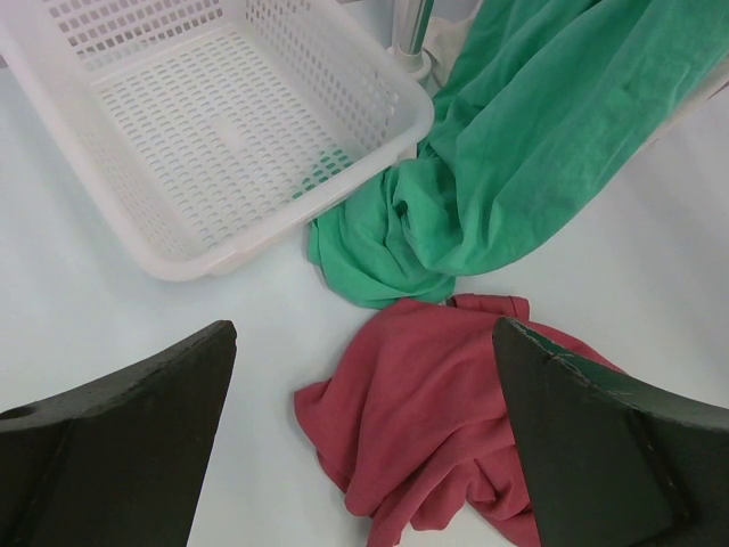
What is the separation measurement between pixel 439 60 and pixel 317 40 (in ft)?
0.508

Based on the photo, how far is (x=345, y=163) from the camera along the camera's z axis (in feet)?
1.522

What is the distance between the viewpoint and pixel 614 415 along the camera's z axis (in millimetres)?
77

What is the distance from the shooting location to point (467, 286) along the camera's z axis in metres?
0.429

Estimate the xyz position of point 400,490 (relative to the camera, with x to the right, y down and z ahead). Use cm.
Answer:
(2.3, 15.4, 32.0)

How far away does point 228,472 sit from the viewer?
0.350 meters

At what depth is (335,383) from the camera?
0.362 m

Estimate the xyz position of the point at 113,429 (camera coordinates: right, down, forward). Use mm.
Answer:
(-45, 27, 78)

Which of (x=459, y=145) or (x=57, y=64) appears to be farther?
(x=57, y=64)

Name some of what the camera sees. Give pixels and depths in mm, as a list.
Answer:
- green garment [513, 148]: 322 mm
- white perforated basket [416, 108]: 374 mm

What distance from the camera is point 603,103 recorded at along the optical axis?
0.242 metres

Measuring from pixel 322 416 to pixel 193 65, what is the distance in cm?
41.2

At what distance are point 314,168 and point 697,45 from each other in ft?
1.074

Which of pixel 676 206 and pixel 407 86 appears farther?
pixel 676 206

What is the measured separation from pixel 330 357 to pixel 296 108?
0.278m

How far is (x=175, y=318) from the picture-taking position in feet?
1.285

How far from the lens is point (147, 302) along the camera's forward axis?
0.395 m

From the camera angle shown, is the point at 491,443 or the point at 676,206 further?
the point at 676,206
